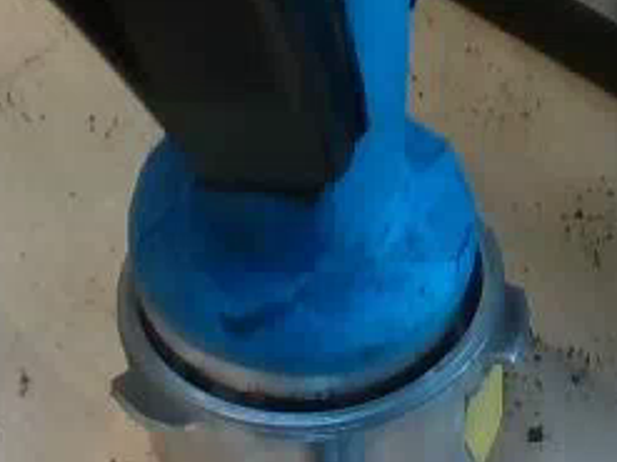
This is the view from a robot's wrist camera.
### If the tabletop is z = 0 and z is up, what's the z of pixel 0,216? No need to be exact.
0.00 m

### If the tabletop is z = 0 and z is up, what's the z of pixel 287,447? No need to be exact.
0.04 m

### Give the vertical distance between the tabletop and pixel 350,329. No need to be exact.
0.06 m

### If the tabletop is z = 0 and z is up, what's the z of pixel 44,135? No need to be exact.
0.00 m

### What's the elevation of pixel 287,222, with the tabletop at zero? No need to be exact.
0.07 m

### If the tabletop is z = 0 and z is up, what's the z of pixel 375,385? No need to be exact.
0.05 m

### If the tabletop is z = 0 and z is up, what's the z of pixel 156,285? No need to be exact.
0.05 m

